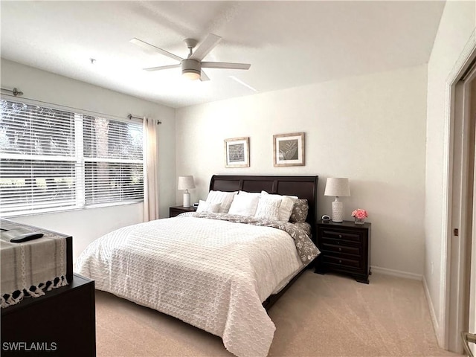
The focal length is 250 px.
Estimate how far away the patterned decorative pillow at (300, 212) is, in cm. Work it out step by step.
Endpoints: (303, 198), (297, 222)
True size ≈ 34.8 cm
Apparent size = √((303 - 297)² + (222 - 198)²) = 25 px
Depth = focal length · true size / apparent size = 250 · 34.8 / 25 = 348.0 cm
